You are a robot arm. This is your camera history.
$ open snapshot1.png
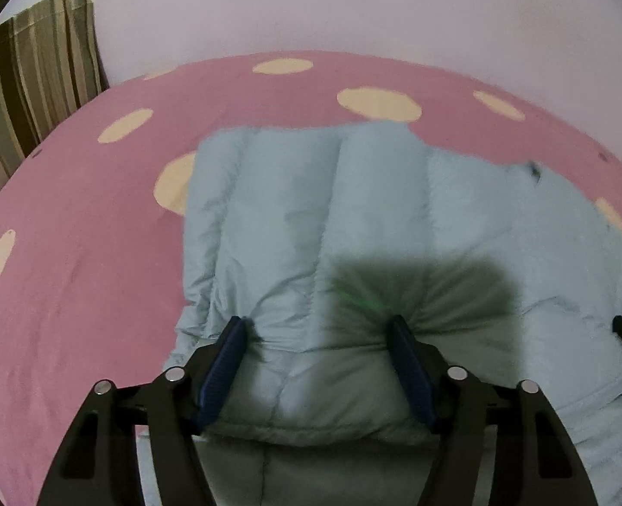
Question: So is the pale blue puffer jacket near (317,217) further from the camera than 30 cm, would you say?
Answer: no

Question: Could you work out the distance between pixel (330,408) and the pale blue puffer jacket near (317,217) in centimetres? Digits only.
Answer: 8.6

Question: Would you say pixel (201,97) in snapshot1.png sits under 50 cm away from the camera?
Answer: yes

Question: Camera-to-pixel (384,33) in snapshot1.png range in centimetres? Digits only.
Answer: 42.3

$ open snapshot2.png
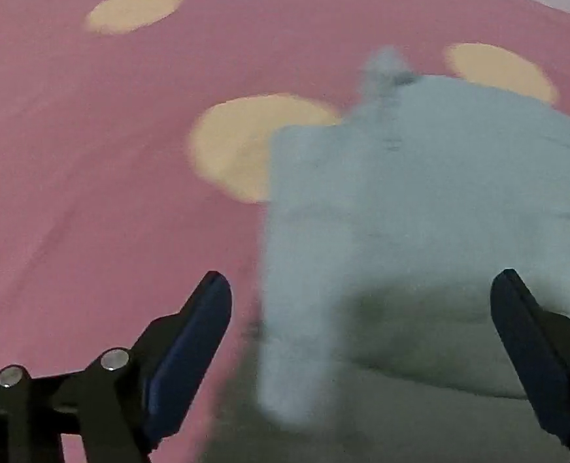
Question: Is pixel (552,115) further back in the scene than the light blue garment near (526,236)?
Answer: yes

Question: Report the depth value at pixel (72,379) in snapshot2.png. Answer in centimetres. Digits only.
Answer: 7.8

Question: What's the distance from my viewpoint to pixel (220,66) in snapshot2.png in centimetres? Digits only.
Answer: 30.5

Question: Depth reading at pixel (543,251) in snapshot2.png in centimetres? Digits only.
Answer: 20.0

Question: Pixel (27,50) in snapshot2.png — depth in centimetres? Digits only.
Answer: 33.4

